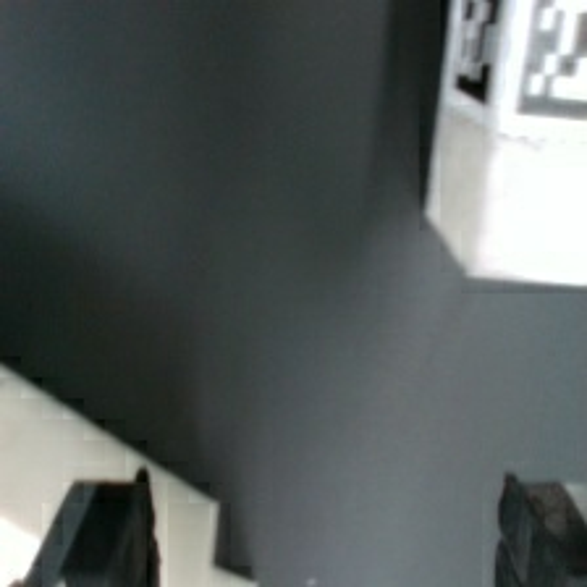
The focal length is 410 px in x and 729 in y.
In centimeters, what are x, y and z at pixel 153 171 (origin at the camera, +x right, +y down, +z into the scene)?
(-4.1, -1.9, 11.7)

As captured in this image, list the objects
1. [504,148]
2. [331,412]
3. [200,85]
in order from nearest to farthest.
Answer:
[504,148] < [200,85] < [331,412]

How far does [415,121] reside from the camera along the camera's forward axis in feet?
0.389

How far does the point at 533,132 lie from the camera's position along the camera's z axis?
90 millimetres

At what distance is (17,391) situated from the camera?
0.412 ft

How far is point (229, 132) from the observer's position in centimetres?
11.6

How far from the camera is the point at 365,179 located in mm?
121

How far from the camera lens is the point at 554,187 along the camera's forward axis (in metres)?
0.093

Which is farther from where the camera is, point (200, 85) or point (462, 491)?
point (462, 491)

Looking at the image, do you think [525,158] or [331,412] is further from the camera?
[331,412]

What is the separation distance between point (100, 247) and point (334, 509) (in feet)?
0.295

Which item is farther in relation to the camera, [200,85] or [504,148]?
[200,85]

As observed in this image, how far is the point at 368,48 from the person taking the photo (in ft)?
0.372

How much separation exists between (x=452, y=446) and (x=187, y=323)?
0.302ft

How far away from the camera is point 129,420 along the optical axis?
0.133m

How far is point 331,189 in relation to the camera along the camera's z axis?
12.1 centimetres

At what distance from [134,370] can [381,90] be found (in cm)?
8.8

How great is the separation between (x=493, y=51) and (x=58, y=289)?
121 millimetres

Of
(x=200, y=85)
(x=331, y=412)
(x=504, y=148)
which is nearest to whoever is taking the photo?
(x=504, y=148)

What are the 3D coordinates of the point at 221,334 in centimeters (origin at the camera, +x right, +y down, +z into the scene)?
(-2.4, 0.8, 12.9)

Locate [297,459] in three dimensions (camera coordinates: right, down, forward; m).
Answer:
(0.000, 0.033, 0.140)

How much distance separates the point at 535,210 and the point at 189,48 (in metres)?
0.088
